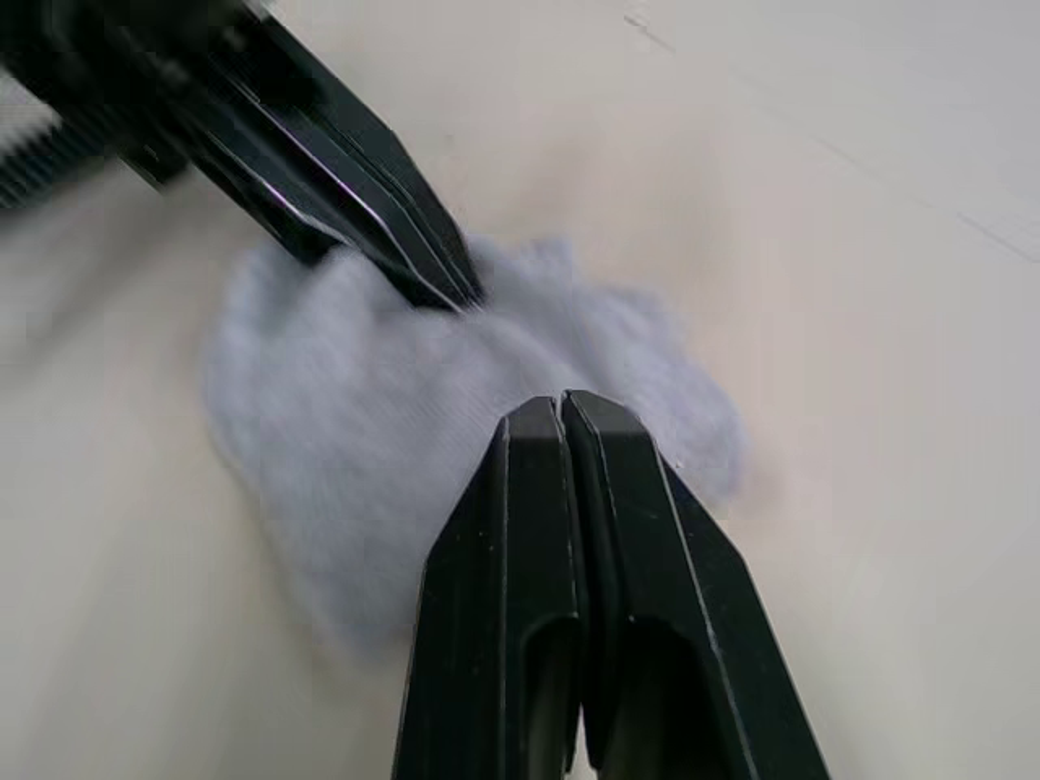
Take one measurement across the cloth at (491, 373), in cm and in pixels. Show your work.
True span ≈ 9.5 cm
Opposite edges: (243, 480), (657, 303)
Span in the image = √((657 − 243)² + (480 − 303)²) = 450 px
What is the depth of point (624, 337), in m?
0.12
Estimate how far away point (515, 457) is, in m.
0.07
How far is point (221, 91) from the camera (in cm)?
12.1
